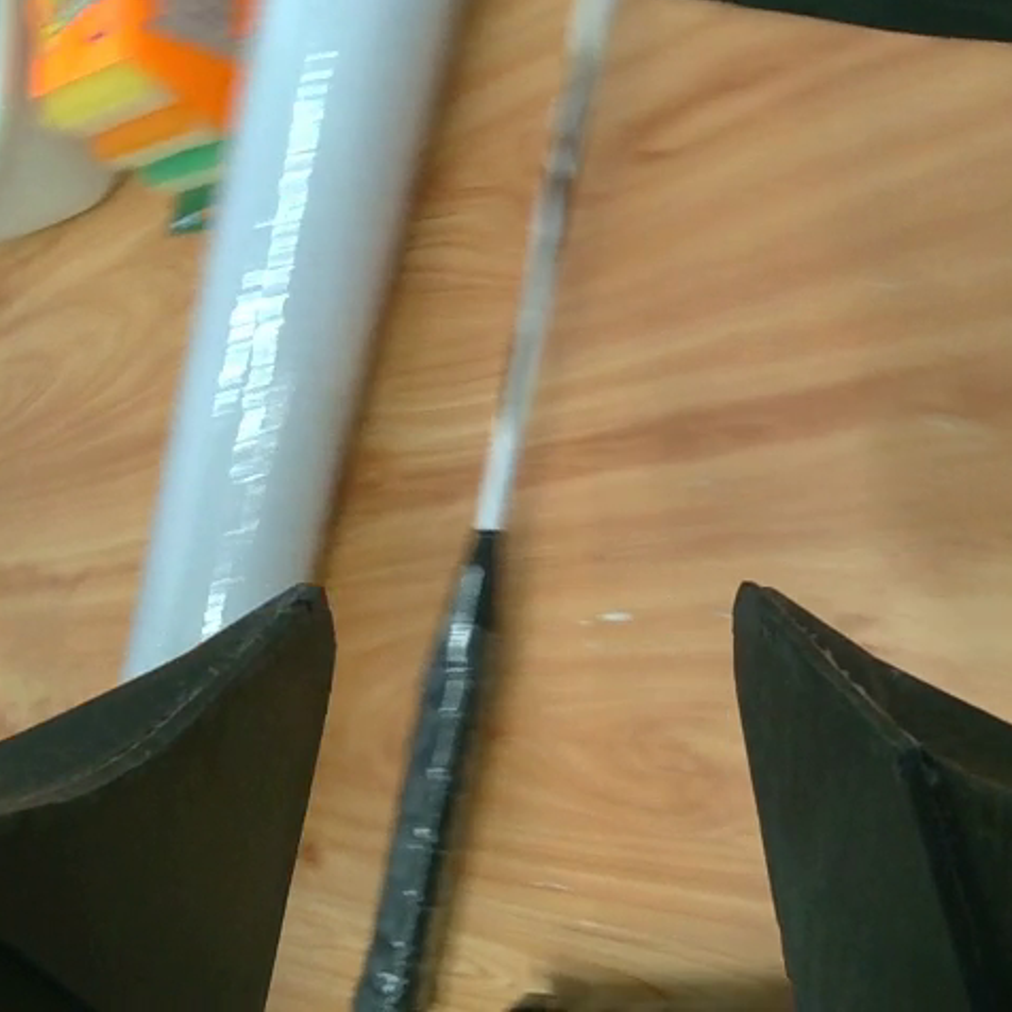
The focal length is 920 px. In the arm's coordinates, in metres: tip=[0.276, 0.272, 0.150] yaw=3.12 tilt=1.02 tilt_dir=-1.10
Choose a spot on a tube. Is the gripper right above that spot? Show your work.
Tube: at (345, 66)
Spot straight below the gripper: (813, 547)
Error right in the picture ≈ -0.133 m
Error up in the picture ≈ 0.153 m
Picture right, in the arm's axes = (cos(yaw), sin(yaw)) = (cos(3.12), sin(3.12)) = (-1.000, 0.022)
Picture up, in the arm's axes = (-sin(yaw), cos(yaw)) = (-0.022, -1.000)
Move = error right × picture right + error up × picture up = -0.133 × (-1.000, 0.022) + 0.153 × (-0.022, -1.000) = (0.130, -0.156) m
New position = tip + move = (0.276, 0.272) + (0.130, -0.156) = (0.406, 0.116) m
Distance to move = √(0.130² + (-0.156)²) = 0.203 m
Lined up (within 0.02 m)? 0.203 ≥ 0.02, so no
